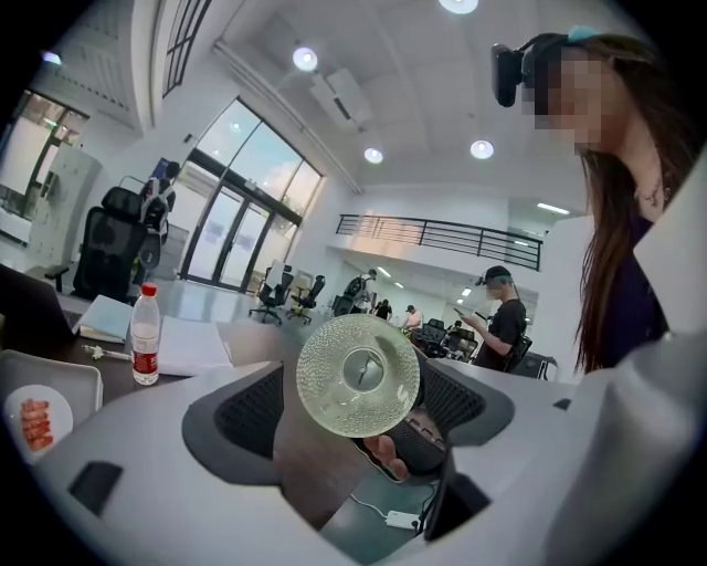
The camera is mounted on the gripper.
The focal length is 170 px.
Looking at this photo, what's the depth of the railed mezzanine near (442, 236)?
roughly 3.95 m
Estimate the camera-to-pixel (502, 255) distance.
roughly 3.14 m
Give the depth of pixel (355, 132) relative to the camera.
roughly 3.78 m
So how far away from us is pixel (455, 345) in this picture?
roughly 2.71 m
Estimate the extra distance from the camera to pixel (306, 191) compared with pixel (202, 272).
roughly 1.68 m
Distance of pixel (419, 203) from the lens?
roughly 4.45 m
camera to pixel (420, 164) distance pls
roughly 4.07 m
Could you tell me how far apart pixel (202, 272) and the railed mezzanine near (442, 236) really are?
roughly 5.81 m
